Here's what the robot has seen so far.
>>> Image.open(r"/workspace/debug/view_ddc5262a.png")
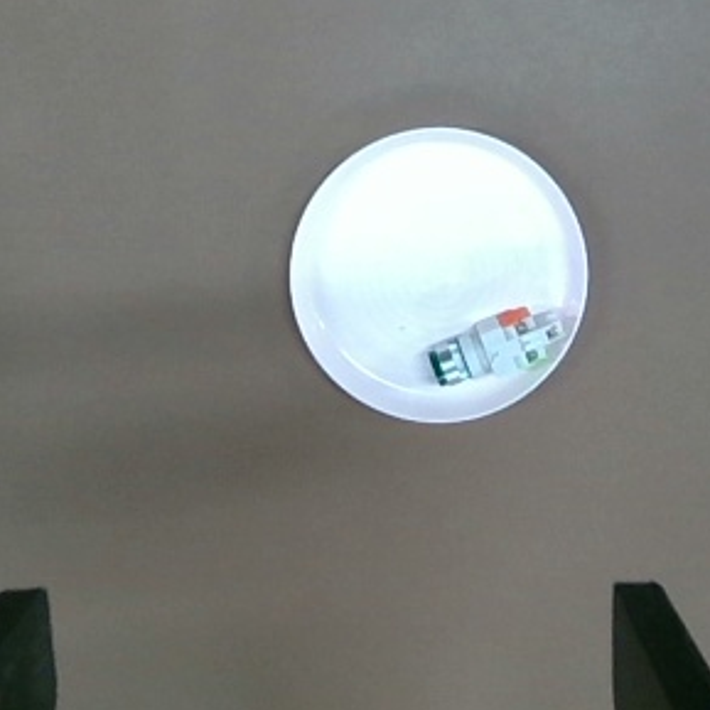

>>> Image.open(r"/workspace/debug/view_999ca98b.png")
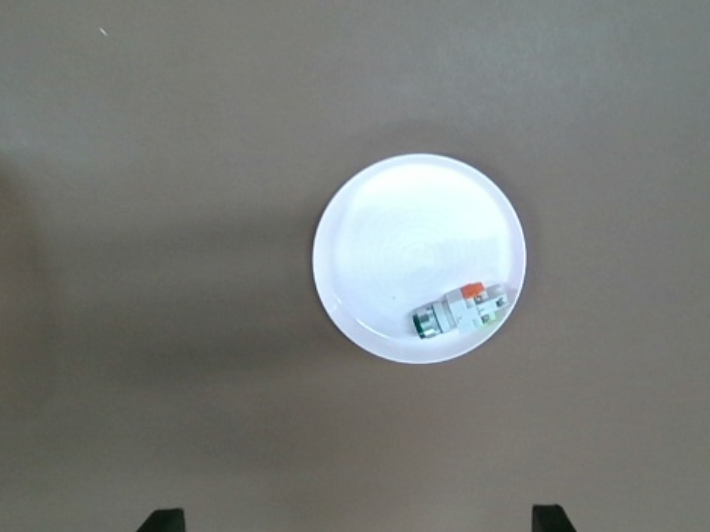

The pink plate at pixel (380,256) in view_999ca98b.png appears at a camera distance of 52 cm.
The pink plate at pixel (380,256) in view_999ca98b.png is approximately 19 cm in width.
